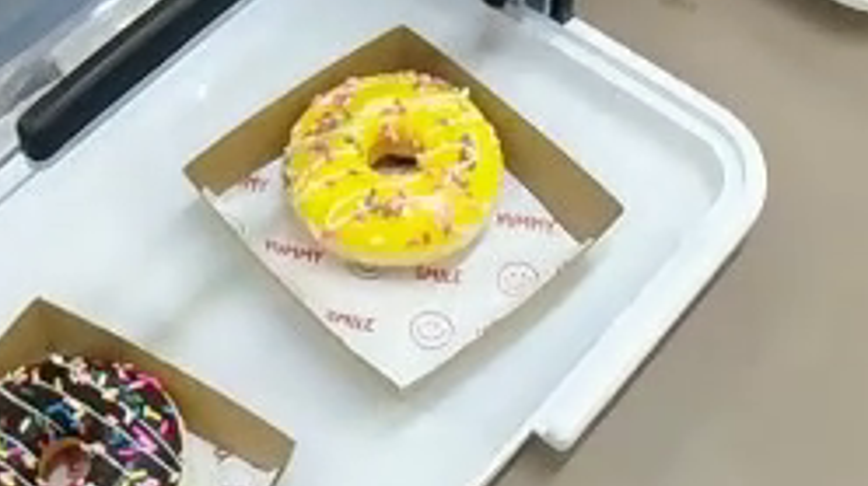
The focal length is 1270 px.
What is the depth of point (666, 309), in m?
0.502
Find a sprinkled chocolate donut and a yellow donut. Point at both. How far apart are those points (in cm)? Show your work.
Sprinkled chocolate donut: at (61, 477), depth ≈ 46.7 cm
Yellow donut: at (386, 162), depth ≈ 56.5 cm
Difference in the image plane ≈ 17.9 cm
Depth difference = 56.5 - 46.7 = 9.8 cm
Total distance = √(difference in the image plane² + depth difference²) = √(17.9² + 9.8²) = 20.4 cm
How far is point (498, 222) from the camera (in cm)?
54.8
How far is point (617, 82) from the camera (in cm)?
56.8
